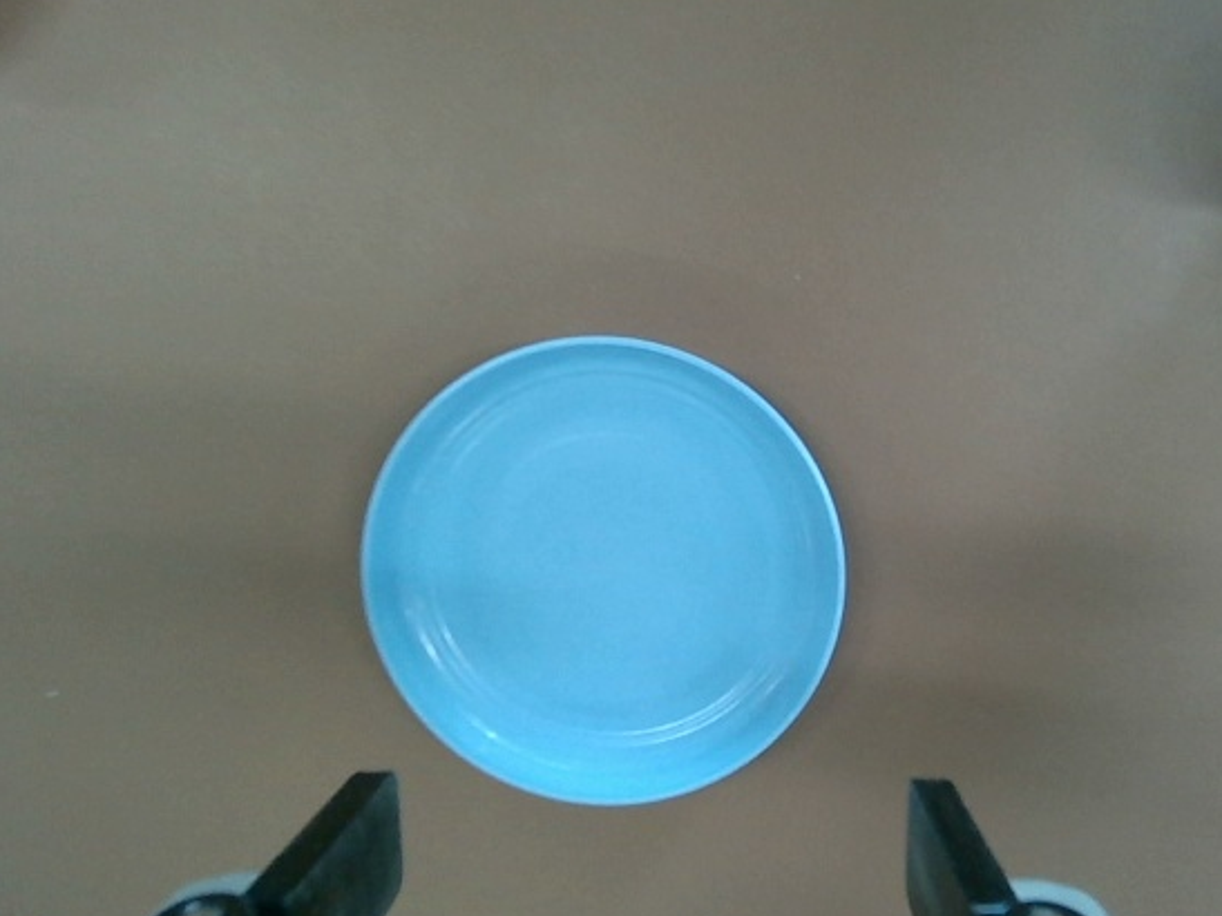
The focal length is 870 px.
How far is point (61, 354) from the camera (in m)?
0.365
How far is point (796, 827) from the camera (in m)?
0.397
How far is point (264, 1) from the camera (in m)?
0.340
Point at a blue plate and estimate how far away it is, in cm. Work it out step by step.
Location: (606, 573)
Endpoints: (360, 571), (845, 571)
Apparent size = 845 − 360 = 485 px
Actual size ≈ 20.3 cm
Distance = focal length × actual size / apparent size = 870 × 20.3 / 485 = 36.4 cm
